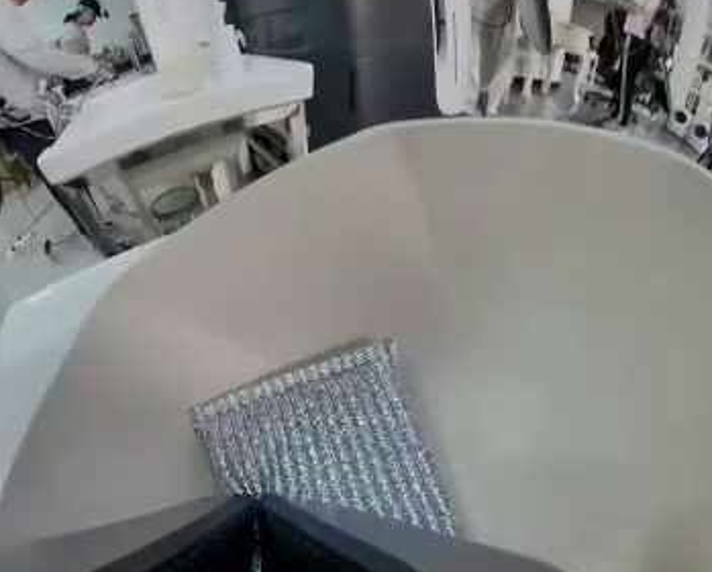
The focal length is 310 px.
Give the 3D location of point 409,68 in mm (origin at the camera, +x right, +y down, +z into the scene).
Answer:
(186, -640, 872)

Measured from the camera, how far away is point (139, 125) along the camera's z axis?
15.34 inches

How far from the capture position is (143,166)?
45.6 cm

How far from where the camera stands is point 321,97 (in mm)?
869

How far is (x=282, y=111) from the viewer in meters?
0.525

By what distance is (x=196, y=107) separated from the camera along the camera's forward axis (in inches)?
16.87

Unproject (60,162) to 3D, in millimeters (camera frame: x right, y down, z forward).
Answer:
(-444, -226, 335)

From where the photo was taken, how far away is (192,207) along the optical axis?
1.197 m

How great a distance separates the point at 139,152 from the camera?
41.8cm

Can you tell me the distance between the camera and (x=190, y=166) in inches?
21.33

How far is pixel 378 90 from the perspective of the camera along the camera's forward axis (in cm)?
85.6

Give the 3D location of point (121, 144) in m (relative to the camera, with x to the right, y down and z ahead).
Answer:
(-0.354, -0.249, 0.386)
